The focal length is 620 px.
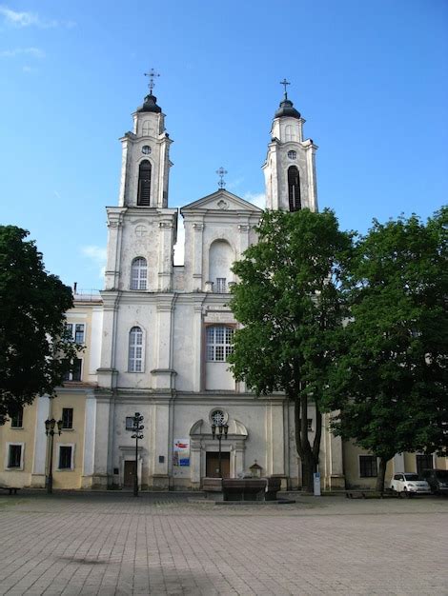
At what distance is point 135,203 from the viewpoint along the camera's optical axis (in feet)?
145

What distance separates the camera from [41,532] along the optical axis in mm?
15102

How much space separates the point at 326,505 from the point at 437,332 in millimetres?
9706

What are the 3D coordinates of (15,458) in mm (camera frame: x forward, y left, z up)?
(40406, 13468, -10386)

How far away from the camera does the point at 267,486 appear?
27750 millimetres

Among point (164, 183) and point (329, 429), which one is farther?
point (164, 183)

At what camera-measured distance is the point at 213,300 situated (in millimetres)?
42156

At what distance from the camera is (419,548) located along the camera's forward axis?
12.4 m

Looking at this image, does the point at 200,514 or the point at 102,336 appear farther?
the point at 102,336

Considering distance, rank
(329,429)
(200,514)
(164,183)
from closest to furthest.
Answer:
1. (200,514)
2. (329,429)
3. (164,183)

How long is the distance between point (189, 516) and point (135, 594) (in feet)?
41.9

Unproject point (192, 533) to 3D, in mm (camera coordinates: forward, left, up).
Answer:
(15422, 788, -5823)

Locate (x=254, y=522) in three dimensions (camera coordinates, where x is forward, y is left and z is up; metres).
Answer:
(18.64, -0.90, -6.70)

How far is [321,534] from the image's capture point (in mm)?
15047

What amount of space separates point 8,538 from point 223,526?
5956 mm

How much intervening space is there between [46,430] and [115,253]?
1256 centimetres

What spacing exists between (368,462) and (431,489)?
18.1 ft

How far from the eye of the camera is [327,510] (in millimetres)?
23031

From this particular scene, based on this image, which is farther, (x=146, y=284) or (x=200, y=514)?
(x=146, y=284)

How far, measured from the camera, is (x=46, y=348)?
1221 inches

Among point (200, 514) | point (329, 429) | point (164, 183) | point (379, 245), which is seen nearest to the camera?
point (200, 514)

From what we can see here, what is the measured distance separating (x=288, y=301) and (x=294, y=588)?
82.4 ft

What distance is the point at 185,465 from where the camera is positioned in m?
39.6
